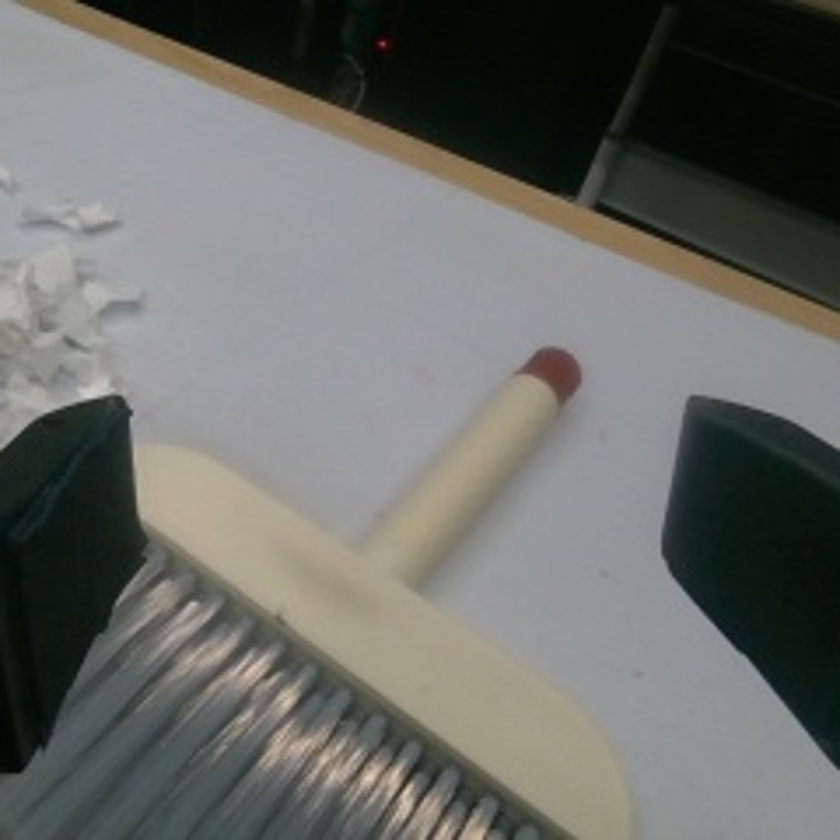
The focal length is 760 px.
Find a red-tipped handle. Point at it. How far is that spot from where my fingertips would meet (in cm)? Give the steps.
Where the fingertips would meet: at (401, 478), depth ≈ 11.2 cm
Red-tipped handle: at (477, 463), depth ≈ 26.2 cm
Ahead = object depth − fingertip depth = 26.2 − 11.2 = 15.0 cm
Right of the fingertips ≈ 3.8 cm
Down from the fingertips ≈ 0.6 cm
Distance = √(ahead² + right² + down²) = √(15.0² + 3.8² + 0.6²) = 15.5 cm
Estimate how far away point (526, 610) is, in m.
0.224
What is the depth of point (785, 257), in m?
1.490
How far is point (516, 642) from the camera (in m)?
0.215
